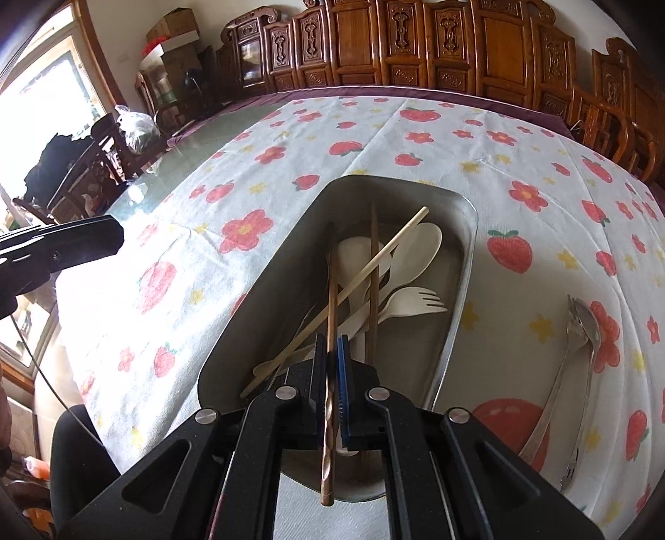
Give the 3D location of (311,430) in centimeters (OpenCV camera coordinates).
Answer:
(-0.6, 4.6, 6.8)

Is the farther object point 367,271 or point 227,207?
point 227,207

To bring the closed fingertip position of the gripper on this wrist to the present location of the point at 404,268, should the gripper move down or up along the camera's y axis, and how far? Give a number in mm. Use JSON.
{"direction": "up", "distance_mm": 46}

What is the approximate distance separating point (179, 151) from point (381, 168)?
0.627m

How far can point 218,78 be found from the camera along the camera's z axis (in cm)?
127.0

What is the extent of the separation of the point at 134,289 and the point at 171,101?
169.6 centimetres

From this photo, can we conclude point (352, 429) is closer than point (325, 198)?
Yes

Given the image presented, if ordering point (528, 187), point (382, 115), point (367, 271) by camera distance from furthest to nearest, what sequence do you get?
1. point (382, 115)
2. point (528, 187)
3. point (367, 271)

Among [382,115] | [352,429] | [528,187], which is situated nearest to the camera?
[352,429]

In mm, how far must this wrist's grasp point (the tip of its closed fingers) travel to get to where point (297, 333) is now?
64

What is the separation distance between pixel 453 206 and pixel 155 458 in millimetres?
221

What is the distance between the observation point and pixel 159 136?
122.8 cm

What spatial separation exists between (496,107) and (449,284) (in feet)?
3.114

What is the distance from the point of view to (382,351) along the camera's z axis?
0.170 meters

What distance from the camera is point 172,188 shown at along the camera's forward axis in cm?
41.9

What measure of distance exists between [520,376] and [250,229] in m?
0.294

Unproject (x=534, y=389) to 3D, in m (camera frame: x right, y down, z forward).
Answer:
(0.145, 0.077, 0.126)

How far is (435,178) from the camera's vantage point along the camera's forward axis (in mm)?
268

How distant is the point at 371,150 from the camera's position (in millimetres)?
326

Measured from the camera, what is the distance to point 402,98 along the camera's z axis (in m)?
0.465

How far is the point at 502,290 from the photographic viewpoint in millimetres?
175

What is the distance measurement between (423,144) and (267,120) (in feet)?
1.298

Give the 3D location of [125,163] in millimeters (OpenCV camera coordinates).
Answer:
(-1199, -680, 1014)

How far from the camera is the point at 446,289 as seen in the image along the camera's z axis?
186 millimetres

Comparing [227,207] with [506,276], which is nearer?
[506,276]

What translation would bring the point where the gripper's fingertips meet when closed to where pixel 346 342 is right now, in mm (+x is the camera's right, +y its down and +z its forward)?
(6, -9, -16)

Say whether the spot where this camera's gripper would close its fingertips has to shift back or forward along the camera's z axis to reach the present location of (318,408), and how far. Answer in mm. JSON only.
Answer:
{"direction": "back", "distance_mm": 52}
